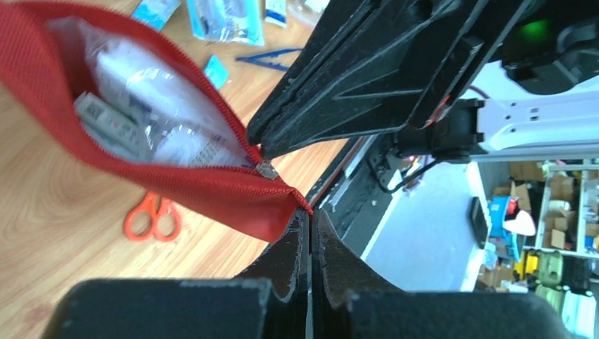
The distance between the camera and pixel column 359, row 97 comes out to 5.9 inches.
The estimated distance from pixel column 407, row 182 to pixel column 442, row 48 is 18.1 inches.
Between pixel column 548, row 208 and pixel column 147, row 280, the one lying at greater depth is pixel column 548, row 208.
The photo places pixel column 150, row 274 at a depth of 11.3 inches.
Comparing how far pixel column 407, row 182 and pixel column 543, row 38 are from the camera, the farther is pixel column 407, row 182.
